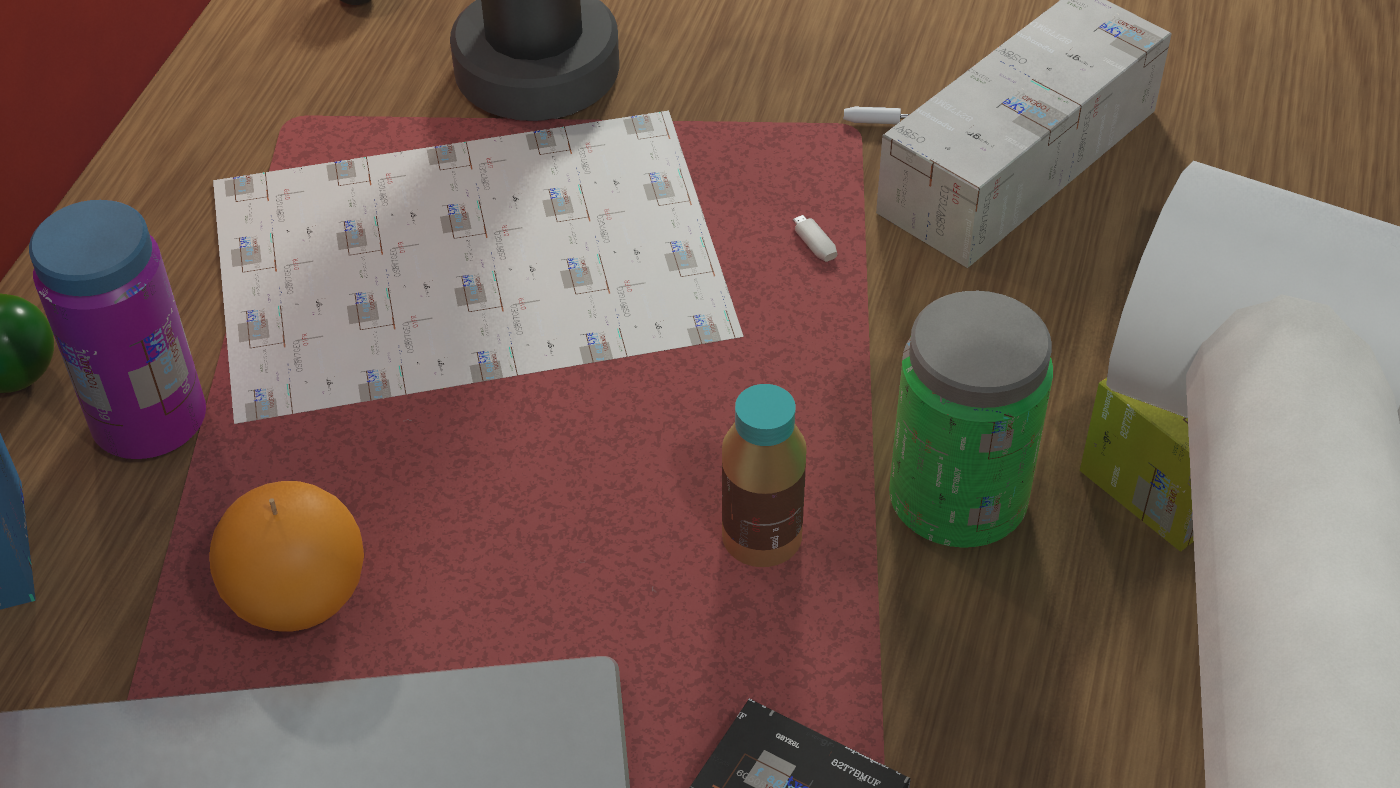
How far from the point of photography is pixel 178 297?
1.162 meters

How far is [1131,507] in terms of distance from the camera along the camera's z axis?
3.425 ft

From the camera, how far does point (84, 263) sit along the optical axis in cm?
97.2

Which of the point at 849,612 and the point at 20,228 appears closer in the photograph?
the point at 849,612

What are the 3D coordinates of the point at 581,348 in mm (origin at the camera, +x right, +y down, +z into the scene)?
(-69, -27, 1128)

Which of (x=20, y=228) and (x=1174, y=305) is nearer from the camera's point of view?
(x=1174, y=305)

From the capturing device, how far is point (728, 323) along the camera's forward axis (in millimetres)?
1141

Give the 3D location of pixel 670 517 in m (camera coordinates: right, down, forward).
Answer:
(-0.016, 0.067, 1.045)

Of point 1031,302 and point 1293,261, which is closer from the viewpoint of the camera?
point 1293,261

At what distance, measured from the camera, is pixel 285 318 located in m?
1.146

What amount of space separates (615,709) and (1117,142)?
53.7cm

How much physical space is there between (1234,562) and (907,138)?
0.601 metres

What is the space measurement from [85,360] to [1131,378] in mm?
569

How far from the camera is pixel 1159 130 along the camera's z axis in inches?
49.45

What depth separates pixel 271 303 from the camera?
1.155 m

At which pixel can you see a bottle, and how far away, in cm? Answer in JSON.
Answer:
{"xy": [763, 478], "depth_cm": 96.7}

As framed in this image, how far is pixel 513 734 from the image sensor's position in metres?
0.942

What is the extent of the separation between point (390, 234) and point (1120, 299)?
1.468 feet
